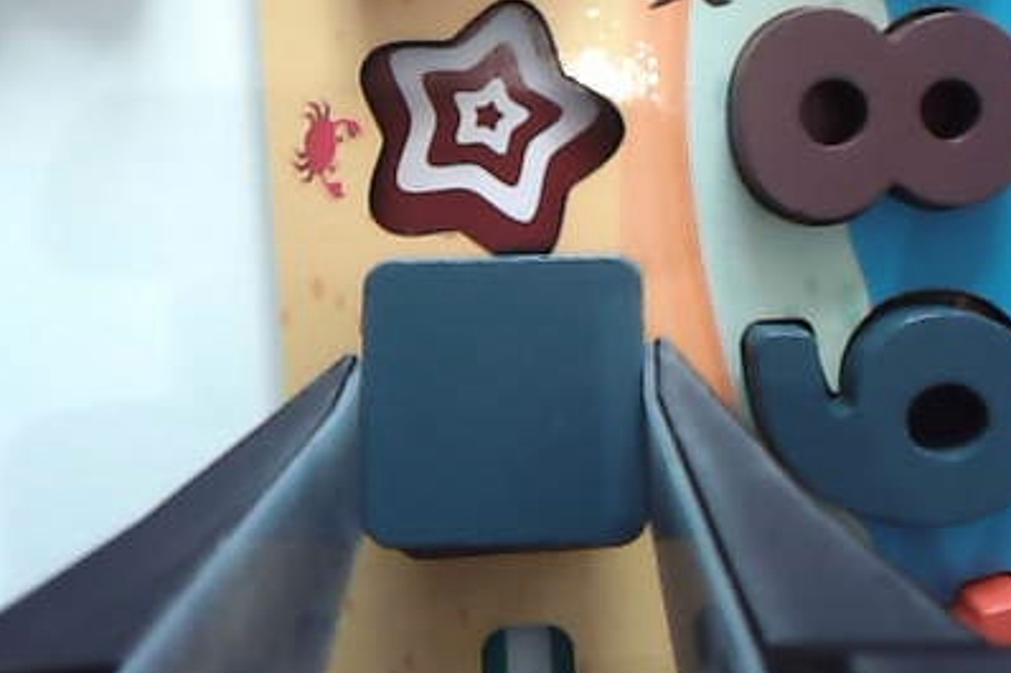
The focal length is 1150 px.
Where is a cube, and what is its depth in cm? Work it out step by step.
Pixel: (506, 402)
Endpoints: (498, 260), (508, 552)
Apparent span = √((508 - 498)² + (552 - 260)²) = 292 px
Real span ≈ 2.8 cm
Depth = focal length · real span / apparent span = 1150 · 2.8 / 292 = 11.0 cm
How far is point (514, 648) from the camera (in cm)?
15.4
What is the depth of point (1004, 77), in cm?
14.8
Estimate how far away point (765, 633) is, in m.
0.06
